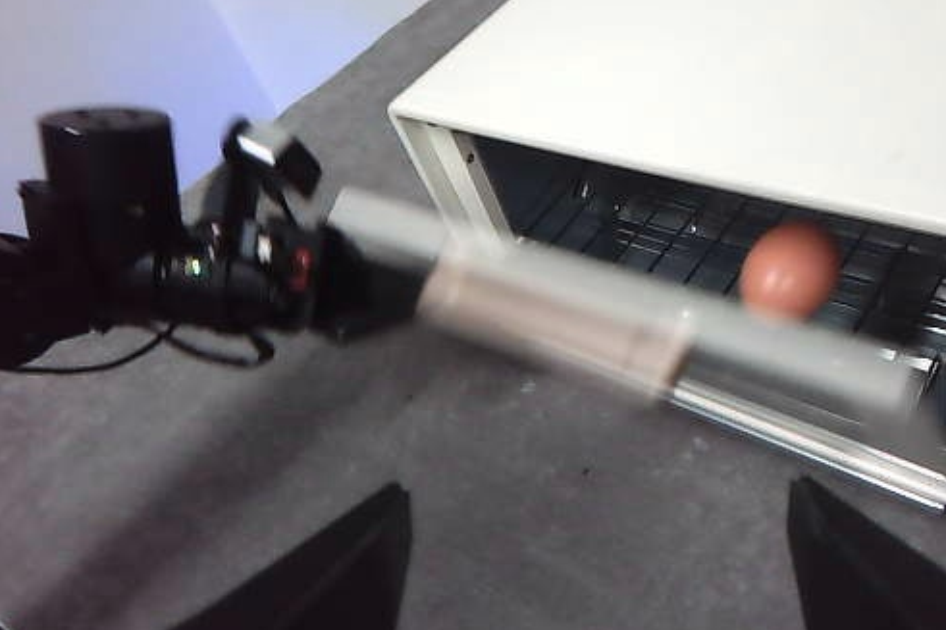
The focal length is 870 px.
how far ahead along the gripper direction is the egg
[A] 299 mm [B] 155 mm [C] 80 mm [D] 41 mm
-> [A]
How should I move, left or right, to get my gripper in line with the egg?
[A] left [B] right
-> [B]
